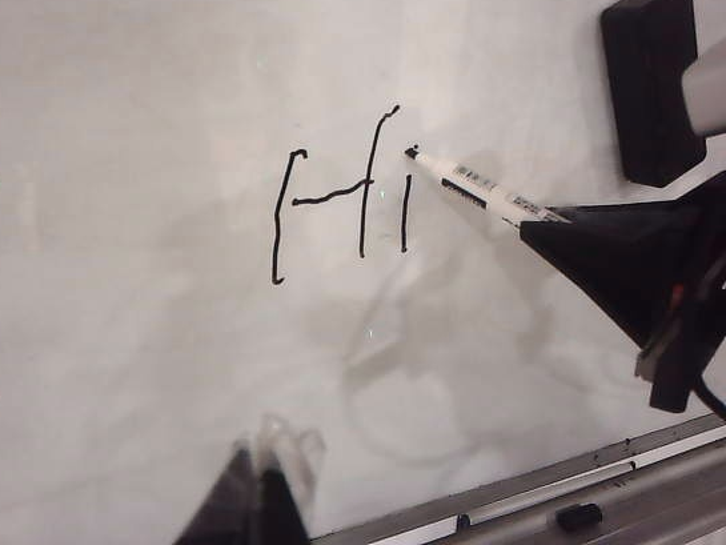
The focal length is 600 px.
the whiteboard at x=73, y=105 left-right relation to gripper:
Left.
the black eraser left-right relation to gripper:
Right.
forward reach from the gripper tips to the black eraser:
309 mm.
